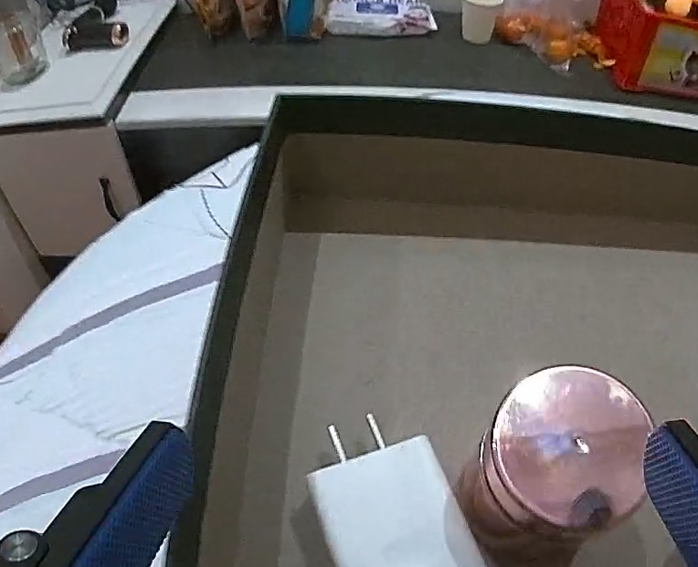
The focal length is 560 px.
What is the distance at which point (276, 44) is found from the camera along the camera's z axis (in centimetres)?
92.3

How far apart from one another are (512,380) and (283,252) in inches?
4.15

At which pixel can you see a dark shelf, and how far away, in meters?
[427,67], 0.871 meters

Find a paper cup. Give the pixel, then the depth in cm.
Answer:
(483,14), 88.4 cm

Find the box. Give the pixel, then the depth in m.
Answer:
(234, 305), 0.168 m

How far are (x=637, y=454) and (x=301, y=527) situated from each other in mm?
104

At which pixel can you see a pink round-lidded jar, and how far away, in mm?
(558, 455), 126 mm

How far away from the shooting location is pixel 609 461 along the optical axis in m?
0.124

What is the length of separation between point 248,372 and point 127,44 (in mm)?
903

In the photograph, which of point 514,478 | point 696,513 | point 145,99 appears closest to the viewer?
point 696,513

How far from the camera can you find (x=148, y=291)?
0.227 m

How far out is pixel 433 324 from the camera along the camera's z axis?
8.35 inches

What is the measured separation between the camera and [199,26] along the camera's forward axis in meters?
0.975

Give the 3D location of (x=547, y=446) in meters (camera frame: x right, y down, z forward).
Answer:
(0.048, 0.040, 0.127)

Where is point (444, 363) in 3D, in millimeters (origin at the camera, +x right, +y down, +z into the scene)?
(34, 29, 202)

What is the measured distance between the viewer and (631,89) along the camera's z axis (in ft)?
2.793

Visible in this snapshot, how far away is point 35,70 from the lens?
835mm

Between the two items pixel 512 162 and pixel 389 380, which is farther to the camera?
pixel 512 162

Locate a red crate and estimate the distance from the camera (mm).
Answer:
(692, 42), 752 mm

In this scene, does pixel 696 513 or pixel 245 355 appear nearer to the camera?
pixel 696 513

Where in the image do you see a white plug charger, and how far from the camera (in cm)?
(394, 533), 14.5 cm

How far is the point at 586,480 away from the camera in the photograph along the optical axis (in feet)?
0.399

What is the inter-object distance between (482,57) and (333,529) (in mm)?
903
